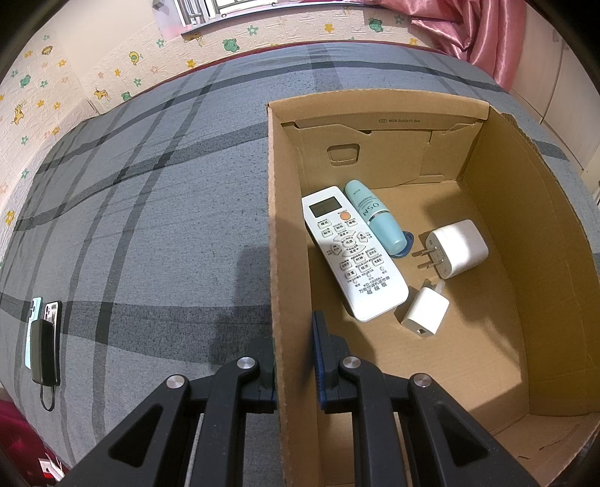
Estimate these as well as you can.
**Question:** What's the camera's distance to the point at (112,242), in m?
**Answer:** It's about 0.265 m away.

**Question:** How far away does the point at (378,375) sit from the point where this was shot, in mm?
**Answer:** I'd estimate 70 mm.

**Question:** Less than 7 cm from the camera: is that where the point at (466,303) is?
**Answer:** nope

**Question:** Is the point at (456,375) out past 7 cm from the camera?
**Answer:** yep

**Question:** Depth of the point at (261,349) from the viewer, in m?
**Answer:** Maybe 0.085 m.

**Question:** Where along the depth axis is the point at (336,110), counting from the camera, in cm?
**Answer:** About 15.4 cm from the camera.

